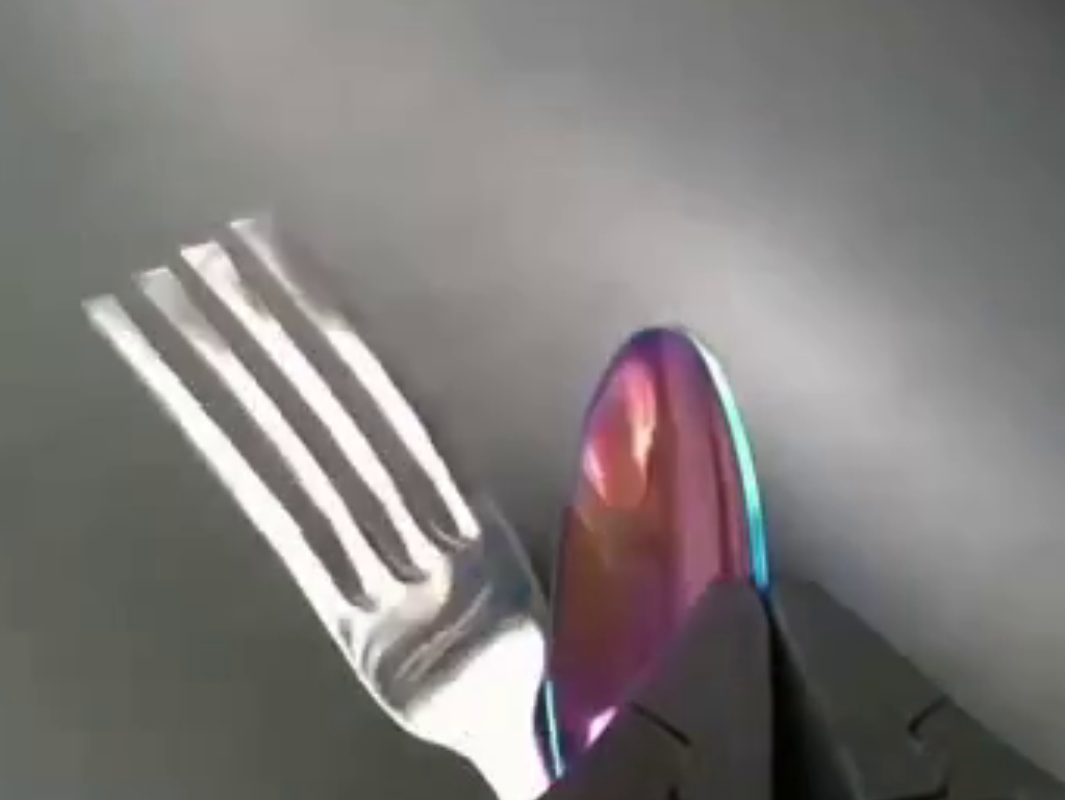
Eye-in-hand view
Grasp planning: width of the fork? Roughly 0.030 meters.
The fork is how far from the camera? Roughly 0.149 meters from the viewpoint.
